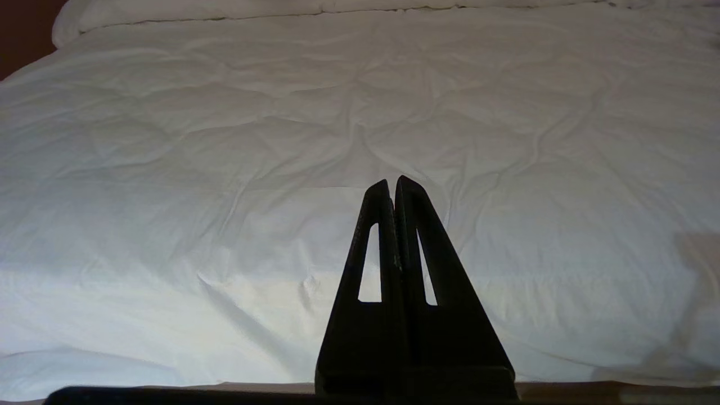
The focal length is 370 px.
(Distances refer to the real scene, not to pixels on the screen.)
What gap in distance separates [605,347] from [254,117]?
0.657 m

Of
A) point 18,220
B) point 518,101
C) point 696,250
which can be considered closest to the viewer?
point 696,250

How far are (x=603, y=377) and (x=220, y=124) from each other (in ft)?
2.419

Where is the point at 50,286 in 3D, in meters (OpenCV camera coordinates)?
(-0.390, 0.098, 0.452)

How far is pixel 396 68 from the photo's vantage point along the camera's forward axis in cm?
81.5

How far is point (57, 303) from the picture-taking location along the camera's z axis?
467 millimetres

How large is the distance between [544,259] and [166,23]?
116.0cm

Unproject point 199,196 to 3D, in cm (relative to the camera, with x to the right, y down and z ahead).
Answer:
(-22.8, -1.7, 51.5)

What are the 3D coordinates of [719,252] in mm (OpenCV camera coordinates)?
(437, 55, 440)

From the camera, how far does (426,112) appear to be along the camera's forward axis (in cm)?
66.5

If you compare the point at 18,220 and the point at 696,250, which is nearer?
the point at 696,250

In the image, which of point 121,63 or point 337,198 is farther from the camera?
point 121,63

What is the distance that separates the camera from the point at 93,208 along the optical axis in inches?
19.71

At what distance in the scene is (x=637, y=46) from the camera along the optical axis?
86.0 centimetres

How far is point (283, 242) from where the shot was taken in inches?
18.10

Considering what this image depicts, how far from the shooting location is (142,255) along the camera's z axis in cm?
46.4

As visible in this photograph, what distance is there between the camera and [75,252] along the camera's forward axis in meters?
0.465

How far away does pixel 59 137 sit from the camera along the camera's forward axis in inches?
24.76

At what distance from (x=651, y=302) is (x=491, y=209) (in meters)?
0.219

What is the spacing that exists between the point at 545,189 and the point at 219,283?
45.4cm

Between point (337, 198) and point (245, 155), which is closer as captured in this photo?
point (337, 198)

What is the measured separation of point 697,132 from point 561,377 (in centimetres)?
46.1

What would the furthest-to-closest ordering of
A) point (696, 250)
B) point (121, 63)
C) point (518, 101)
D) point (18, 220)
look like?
point (121, 63) > point (518, 101) > point (18, 220) > point (696, 250)
